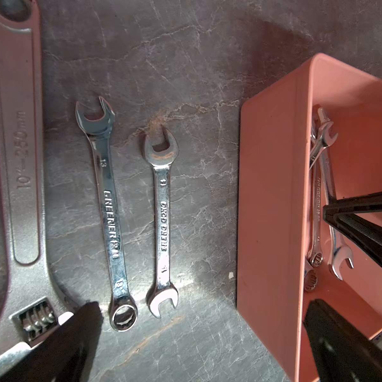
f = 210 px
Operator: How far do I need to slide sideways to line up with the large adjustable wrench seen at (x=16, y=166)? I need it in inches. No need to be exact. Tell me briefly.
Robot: For the large adjustable wrench seen at (x=16, y=166): 4 in left.
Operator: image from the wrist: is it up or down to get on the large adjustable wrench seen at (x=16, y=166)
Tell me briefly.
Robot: Up.
